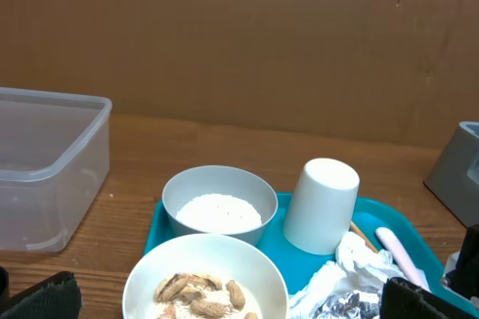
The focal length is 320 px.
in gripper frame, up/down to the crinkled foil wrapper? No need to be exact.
Roughly 5 in down.
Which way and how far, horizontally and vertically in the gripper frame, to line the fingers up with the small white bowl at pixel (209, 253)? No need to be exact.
It's 1 in left and 4 in down in the gripper's frame.
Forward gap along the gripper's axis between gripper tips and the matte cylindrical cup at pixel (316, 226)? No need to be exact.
8 in in the pointing direction.
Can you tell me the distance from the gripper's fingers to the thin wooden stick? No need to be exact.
That's about 12 in.
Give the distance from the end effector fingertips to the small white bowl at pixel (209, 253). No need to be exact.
Around 8 in, I'd say.
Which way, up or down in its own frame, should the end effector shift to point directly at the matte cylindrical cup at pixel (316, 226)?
Shift down.
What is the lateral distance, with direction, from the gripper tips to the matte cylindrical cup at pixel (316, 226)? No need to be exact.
Estimate: 3 in right.
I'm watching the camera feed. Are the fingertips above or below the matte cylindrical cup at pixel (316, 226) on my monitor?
The fingertips appear below the matte cylindrical cup at pixel (316, 226) in the photo.
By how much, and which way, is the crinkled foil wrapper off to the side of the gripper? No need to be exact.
About 4 in right.
